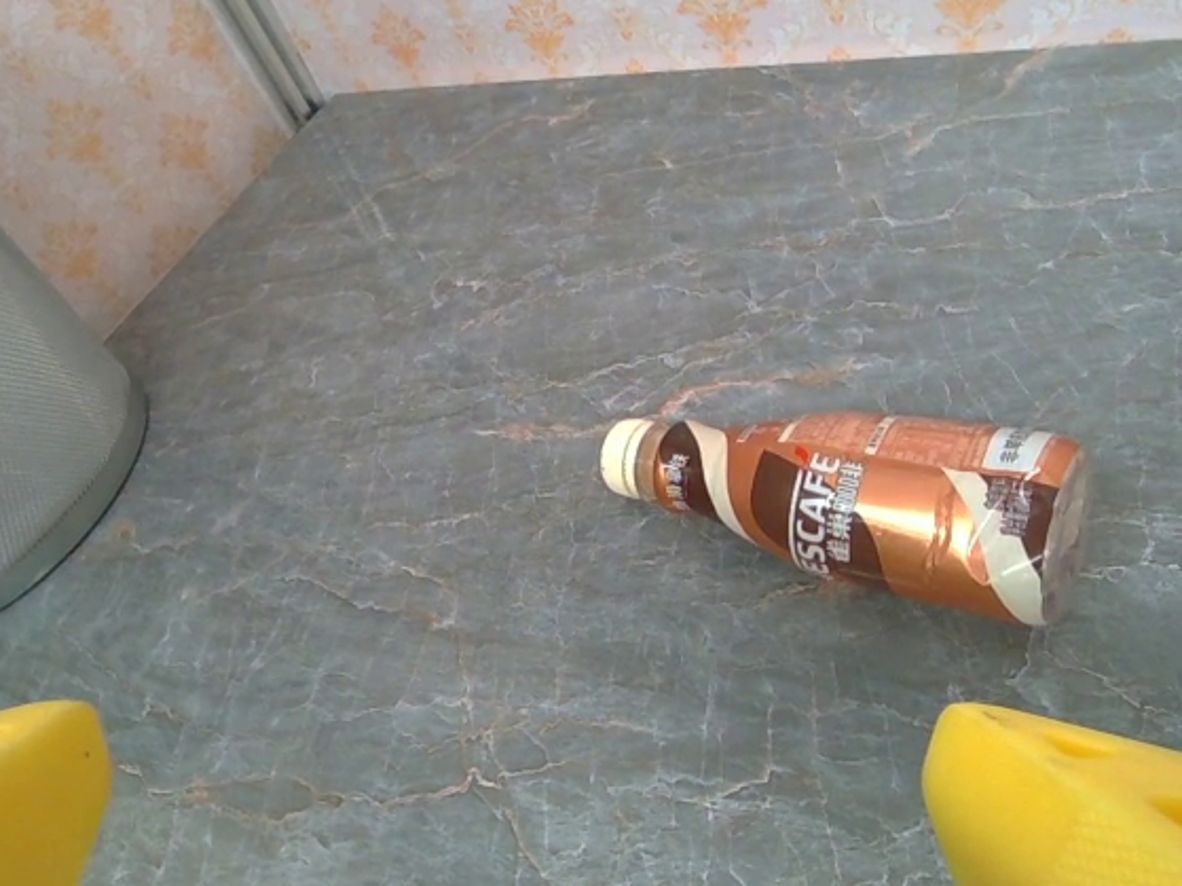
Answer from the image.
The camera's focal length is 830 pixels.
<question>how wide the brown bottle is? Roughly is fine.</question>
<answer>5 centimetres</answer>
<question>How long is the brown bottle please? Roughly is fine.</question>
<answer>16 centimetres</answer>
